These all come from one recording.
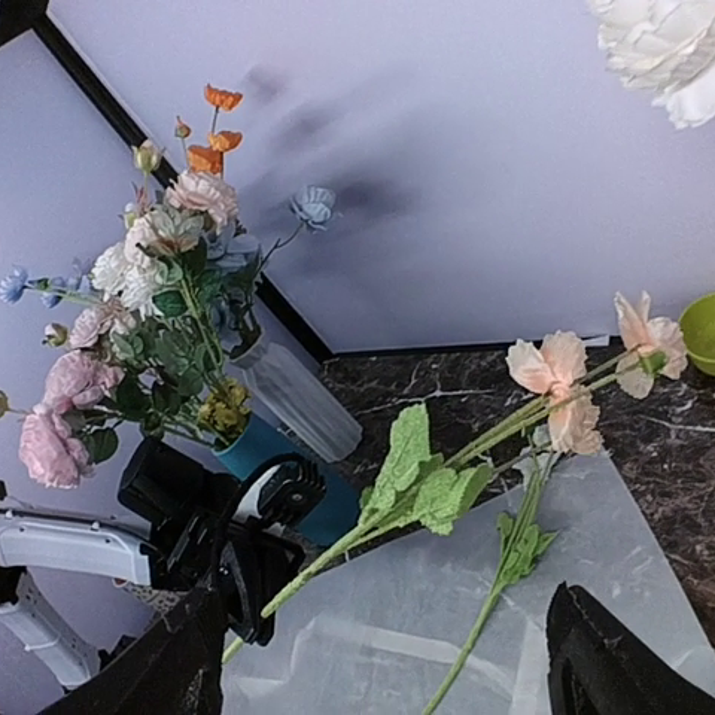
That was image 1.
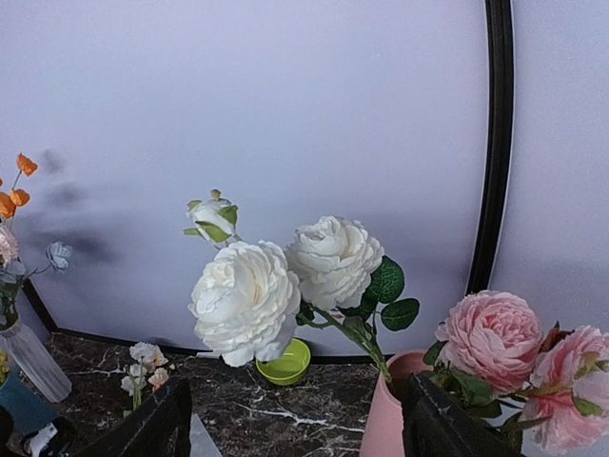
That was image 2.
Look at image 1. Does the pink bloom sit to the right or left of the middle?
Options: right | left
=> right
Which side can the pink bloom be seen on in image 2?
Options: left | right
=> right
